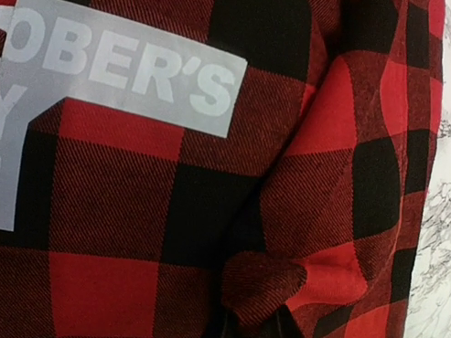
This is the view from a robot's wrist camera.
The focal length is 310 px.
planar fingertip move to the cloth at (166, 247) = 29 millimeters to the left / 18 millimeters up
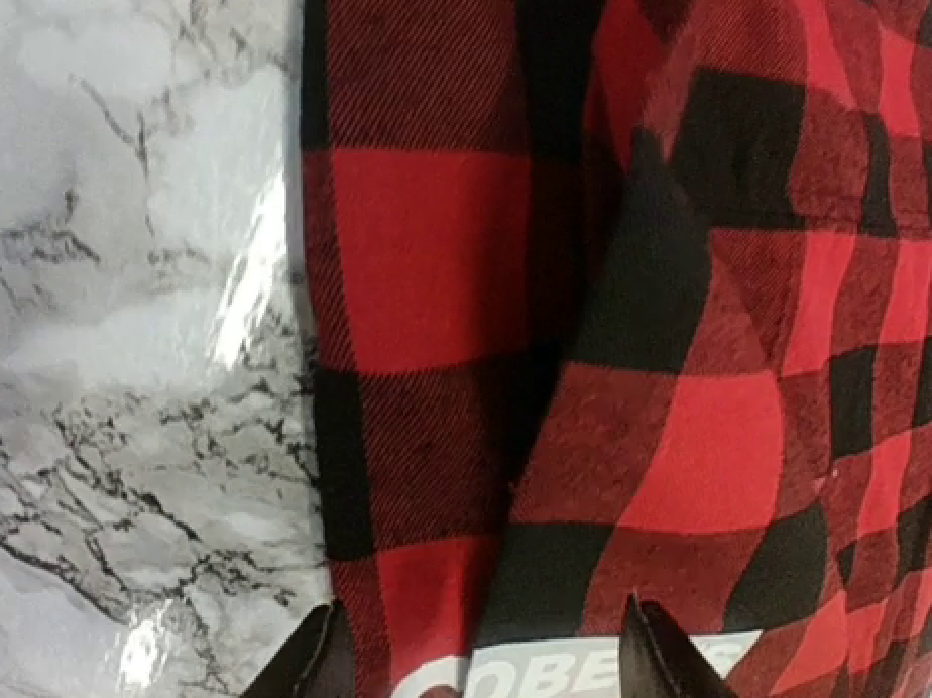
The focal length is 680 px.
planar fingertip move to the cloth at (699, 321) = 35 millimeters to the right / 35 millimeters up
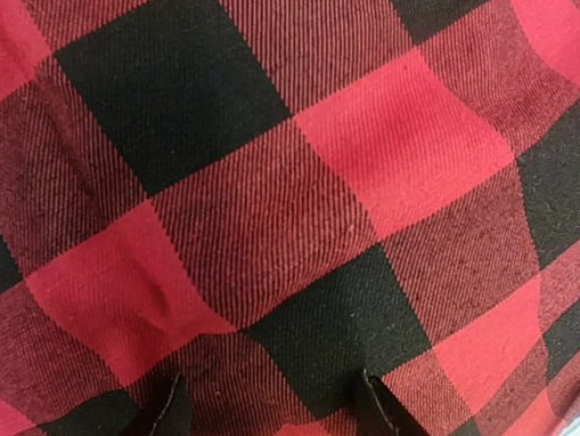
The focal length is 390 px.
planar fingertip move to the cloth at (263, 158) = 2 millimeters to the left / 59 millimeters up
